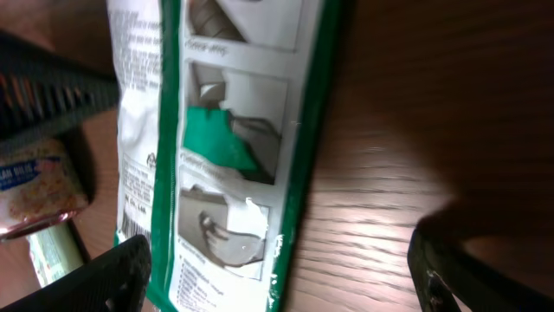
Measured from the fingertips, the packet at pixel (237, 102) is 58 mm away.
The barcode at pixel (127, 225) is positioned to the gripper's left.
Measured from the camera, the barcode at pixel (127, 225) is 178 mm away.
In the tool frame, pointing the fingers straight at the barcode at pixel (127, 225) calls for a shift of 94 mm left and 44 mm down.
